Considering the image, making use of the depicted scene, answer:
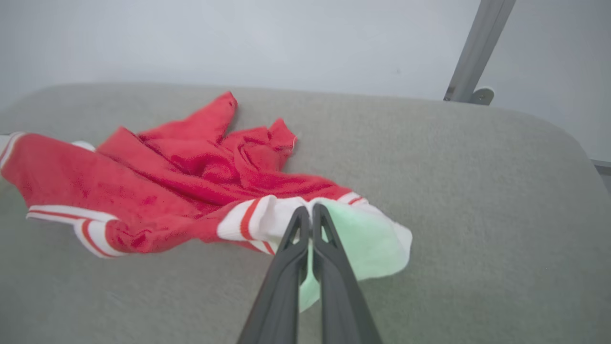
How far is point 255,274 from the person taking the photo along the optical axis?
232 mm

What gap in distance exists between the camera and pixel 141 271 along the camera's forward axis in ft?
0.80

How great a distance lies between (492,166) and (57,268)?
0.54m

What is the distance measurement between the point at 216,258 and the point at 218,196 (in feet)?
0.21

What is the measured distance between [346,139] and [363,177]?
70mm

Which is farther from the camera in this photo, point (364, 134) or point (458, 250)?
point (364, 134)

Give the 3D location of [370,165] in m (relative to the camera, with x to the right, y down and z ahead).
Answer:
(0.085, -0.007, 0.303)

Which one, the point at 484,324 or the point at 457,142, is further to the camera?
the point at 457,142

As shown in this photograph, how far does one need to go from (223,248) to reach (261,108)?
246mm

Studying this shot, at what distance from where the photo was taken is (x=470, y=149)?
1.014 feet

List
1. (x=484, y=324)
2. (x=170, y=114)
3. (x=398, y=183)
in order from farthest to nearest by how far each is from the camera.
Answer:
(x=170, y=114) → (x=398, y=183) → (x=484, y=324)

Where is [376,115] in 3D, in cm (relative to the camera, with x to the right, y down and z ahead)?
(11.2, -8.5, 36.5)

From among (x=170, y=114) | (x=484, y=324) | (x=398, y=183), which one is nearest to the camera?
(x=484, y=324)

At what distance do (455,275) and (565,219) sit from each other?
14.8 cm

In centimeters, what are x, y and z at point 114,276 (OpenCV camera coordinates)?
(-20.4, 11.5, 24.3)

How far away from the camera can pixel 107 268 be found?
0.814 feet

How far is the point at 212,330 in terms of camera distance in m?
0.21

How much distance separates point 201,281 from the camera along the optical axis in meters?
0.23

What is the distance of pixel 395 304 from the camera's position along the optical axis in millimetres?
202

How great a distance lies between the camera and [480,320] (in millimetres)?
188

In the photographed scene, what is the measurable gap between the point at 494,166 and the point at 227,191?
32.7 centimetres

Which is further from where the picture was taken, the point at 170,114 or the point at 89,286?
the point at 170,114

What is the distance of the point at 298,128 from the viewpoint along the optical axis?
0.36 m
